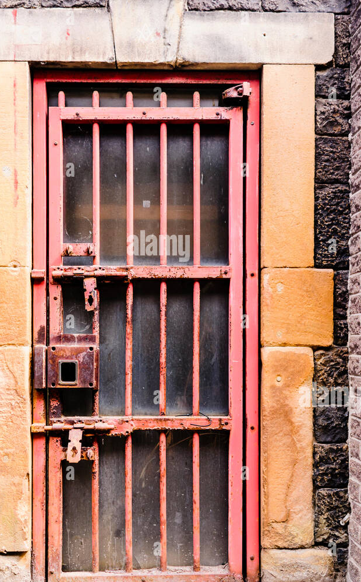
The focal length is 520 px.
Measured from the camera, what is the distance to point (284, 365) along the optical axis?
2522mm

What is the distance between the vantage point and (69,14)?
2427 mm

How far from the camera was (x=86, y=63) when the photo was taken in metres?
2.46

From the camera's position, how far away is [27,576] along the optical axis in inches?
97.3

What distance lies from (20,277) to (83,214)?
45 cm

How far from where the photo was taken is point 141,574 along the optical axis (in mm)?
2570

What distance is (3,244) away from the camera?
2440mm

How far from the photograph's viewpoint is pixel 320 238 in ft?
8.42

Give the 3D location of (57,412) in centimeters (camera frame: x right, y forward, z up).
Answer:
(-61, 255, -60)

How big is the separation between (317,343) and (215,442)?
0.71m

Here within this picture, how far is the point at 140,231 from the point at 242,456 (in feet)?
4.05

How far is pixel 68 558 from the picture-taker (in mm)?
2602

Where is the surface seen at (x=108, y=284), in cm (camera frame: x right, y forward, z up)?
(-37, 259, 3)

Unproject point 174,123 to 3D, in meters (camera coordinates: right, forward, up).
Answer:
(-0.03, 2.59, 0.85)

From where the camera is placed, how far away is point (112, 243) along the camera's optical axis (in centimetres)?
260

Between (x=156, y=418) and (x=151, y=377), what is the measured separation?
200 mm

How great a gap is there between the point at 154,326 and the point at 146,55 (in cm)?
133

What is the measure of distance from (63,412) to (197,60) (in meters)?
1.85
